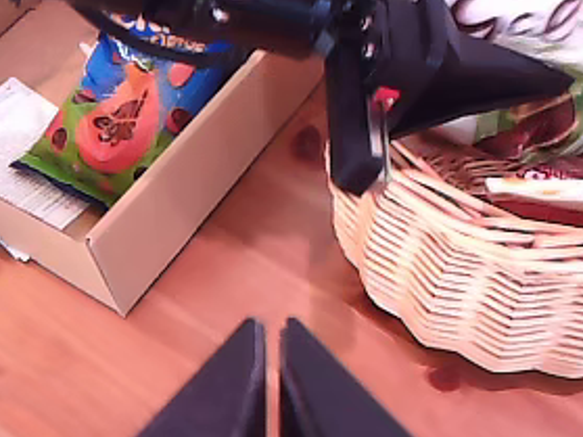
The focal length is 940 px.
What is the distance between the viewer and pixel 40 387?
0.450 metres

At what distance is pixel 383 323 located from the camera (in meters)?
0.451

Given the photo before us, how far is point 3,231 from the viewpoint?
470 millimetres

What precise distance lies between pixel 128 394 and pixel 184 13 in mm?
213

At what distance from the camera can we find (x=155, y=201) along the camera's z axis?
43.6cm

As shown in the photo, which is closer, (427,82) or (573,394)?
(427,82)

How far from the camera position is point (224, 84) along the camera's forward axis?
1.551 feet

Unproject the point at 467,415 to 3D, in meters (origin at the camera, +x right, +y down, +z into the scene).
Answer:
(0.076, 0.085, 0.424)

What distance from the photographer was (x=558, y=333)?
1.222ft

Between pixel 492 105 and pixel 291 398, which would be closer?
pixel 291 398

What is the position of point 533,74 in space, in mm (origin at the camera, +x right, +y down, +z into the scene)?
(87, -52, 340)

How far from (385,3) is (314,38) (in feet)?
0.084

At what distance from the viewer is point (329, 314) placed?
0.456 meters

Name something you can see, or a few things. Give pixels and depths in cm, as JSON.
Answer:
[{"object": "basket", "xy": [579, 291], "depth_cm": 34.1}, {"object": "green-orange pouch", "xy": [120, 111], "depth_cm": 49.4}]

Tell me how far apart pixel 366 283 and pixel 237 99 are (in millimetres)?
112

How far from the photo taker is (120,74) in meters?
0.509

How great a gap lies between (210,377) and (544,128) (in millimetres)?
301
